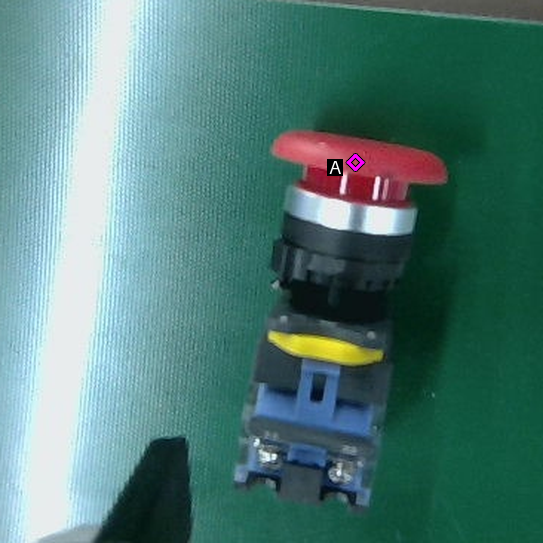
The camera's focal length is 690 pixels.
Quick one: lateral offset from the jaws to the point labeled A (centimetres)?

1.0 cm left

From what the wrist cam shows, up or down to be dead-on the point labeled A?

up

